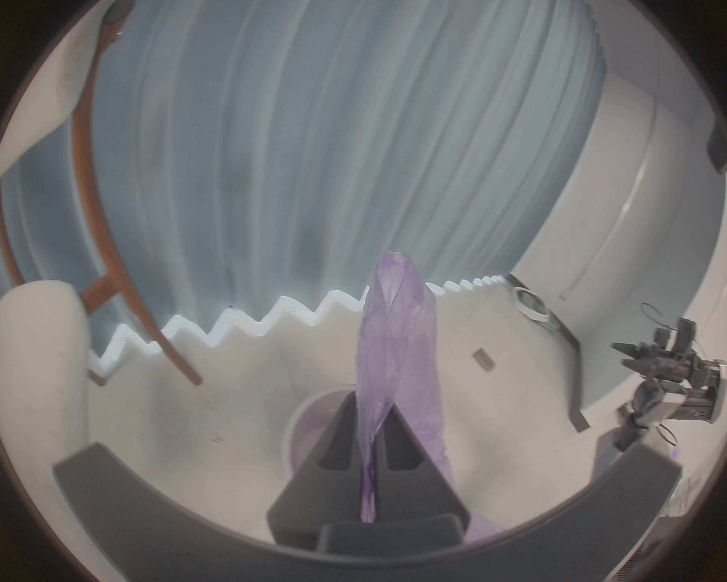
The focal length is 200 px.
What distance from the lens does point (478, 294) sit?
1.356 metres

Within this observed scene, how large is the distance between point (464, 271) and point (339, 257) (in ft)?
2.997

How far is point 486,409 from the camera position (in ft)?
2.045

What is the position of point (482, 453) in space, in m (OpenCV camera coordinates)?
(0.405, 0.553, 0.479)

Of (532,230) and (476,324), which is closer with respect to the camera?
(476,324)

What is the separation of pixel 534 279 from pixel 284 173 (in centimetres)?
233.9

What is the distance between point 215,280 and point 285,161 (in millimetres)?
382

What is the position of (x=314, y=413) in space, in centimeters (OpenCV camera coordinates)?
(-9.6, 23.6, 33.3)

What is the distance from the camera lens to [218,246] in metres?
0.450

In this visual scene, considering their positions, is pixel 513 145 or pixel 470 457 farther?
pixel 513 145

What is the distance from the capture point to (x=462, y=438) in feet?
1.691

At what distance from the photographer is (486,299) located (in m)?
1.351

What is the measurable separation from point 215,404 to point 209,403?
0.015 metres

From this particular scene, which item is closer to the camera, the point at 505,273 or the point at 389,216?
the point at 389,216

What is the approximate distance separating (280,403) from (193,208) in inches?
20.84

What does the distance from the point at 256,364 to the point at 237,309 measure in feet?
0.688

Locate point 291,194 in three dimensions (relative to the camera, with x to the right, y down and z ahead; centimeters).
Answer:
(-18.7, -24.9, 45.9)

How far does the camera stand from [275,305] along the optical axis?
26.51 inches

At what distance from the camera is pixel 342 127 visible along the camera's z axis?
0.351 metres

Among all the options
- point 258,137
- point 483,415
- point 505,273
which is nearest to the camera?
point 258,137

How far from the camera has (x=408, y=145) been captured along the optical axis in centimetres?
46.8

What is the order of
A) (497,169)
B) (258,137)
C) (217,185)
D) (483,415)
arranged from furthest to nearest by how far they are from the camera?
(497,169), (483,415), (217,185), (258,137)

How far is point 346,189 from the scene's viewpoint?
1.409ft
